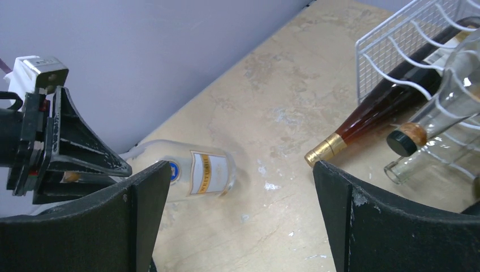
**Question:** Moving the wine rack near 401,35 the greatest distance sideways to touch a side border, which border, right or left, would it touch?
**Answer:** left

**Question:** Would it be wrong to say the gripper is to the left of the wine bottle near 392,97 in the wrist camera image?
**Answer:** no

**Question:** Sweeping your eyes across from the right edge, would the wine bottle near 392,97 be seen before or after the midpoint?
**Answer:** before

